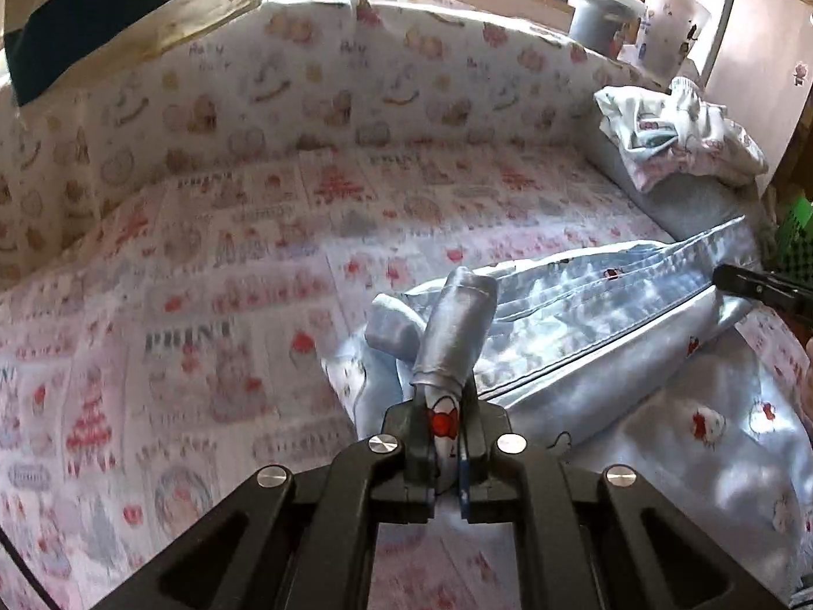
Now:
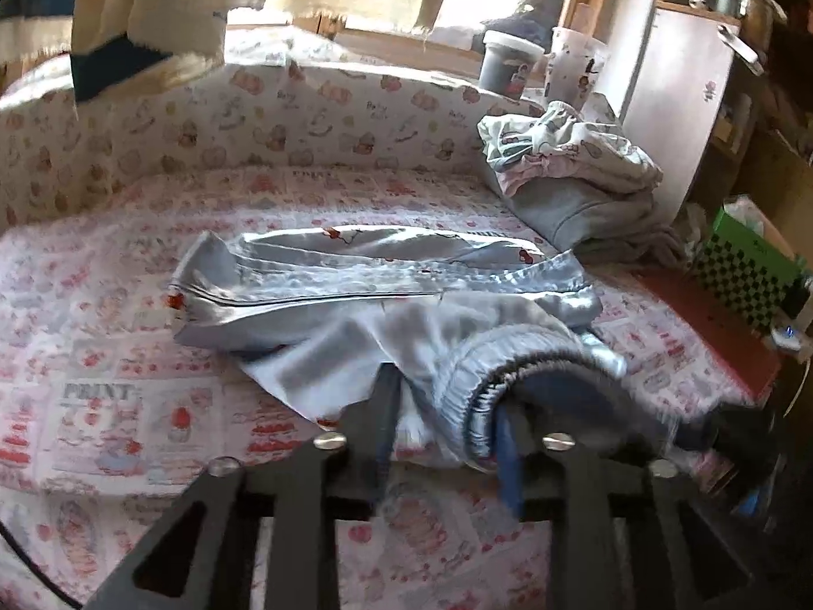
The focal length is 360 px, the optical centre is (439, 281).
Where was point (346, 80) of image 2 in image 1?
[439, 27]
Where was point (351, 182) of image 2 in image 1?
[455, 170]
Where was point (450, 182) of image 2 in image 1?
[556, 161]
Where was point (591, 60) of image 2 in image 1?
[693, 26]
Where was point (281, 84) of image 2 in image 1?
[346, 31]
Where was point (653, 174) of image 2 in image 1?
[764, 168]
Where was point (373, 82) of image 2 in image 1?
[474, 31]
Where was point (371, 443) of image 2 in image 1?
on the gripper
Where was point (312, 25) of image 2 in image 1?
out of view
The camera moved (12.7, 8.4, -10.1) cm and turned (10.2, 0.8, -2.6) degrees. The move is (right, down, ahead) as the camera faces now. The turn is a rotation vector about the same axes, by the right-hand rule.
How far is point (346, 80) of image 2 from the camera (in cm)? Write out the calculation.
In image 1: (439, 27)
Lens distortion: too large to triangulate
Estimated depth ≈ 40.7 cm
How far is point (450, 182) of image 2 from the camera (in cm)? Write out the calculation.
In image 1: (556, 161)
Lens distortion: too large to triangulate
Estimated depth ≈ 53.1 cm
